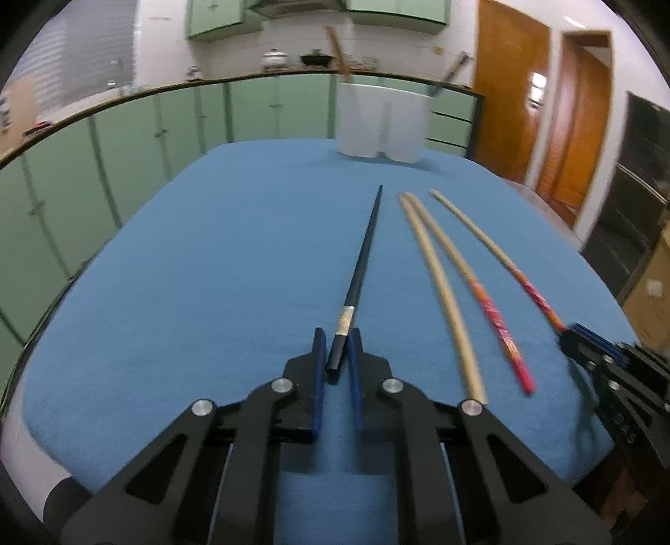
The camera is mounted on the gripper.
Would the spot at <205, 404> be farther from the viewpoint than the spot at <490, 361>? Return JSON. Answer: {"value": false}
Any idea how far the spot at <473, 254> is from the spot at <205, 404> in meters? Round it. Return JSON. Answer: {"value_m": 0.22}
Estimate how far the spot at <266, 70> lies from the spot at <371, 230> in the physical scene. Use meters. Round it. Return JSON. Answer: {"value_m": 2.44}
